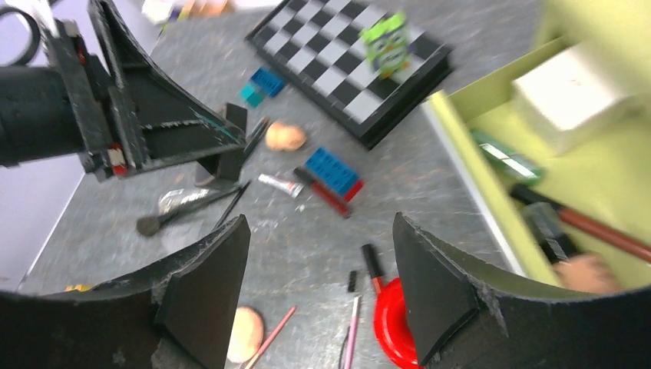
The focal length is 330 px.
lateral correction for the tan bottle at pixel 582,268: right 0.168 m
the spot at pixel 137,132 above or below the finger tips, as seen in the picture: above
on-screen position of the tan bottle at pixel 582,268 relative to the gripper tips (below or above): below
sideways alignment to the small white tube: left 0.044 m
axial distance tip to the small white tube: 0.201 m
